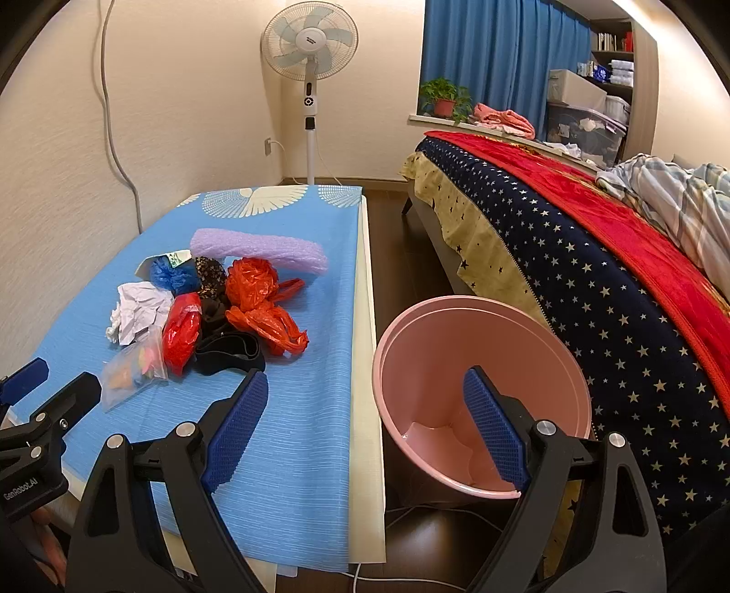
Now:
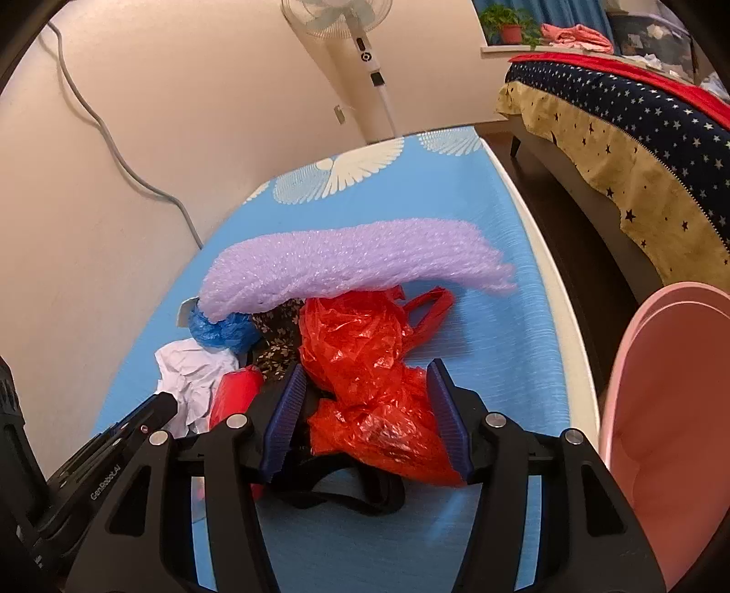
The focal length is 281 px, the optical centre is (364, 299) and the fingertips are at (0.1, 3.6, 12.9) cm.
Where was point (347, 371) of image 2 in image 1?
[248, 289]
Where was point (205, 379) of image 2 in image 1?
[152, 306]
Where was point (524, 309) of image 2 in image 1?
[339, 290]
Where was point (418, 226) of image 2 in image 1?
[291, 240]
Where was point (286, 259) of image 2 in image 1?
[227, 240]
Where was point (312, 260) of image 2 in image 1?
[242, 242]
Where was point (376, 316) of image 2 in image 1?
[263, 272]
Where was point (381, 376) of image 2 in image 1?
[261, 296]
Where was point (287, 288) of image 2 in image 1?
[231, 249]
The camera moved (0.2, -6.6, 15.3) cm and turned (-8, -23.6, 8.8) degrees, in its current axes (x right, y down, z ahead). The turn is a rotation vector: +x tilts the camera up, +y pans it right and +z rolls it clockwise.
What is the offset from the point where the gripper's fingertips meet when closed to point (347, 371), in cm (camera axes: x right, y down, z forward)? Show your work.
Same point in image 1: (248, 289)
Lens distortion: small
Corrected for the turn = (248, 289) rotated by (8, 23.6, -8.8) degrees = (366, 259)
Shift in y = 259 − 371 = -112 px
Pixels from centre = 259 − 299 = -40 px
Depth = (focal length × move down − pixels from centre × move ahead) / shift = (281 × (-6.6) − (-40) × 15.3) / (-112) = (-1854.6 − (-612)) / (-112) = -1242.6 / (-112) = 11.1 cm
Right of the camera = (x − centre x) × depth / focal length = (347 − 364) × 11.1 / 281 = -0.7 cm
Down from the camera = (y − centre y) × depth / focal length = (371 − 299) × 11.1 / 281 = 2.8 cm
From the fingertips = (right, down, depth) − fingertips = (-0.7, 2.8, 11.1) − (0.1, 3.6, 12.9) = (-0.8, -0.8, -1.8) cm
Between the fingers? maybe
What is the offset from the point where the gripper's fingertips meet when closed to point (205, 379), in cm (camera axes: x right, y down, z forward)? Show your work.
Same point in image 1: (152, 306)
Lens distortion: too large to triangulate
Depth ≈ 17.7 cm
Right of the camera ≈ -11.7 cm
Down from the camera ≈ 5.9 cm
From the fingertips = (right, down, depth) − fingertips = (-11.7, 5.9, 17.7) − (0.1, 3.6, 12.9) = (-11.8, 2.3, 4.8) cm
Between the fingers? no
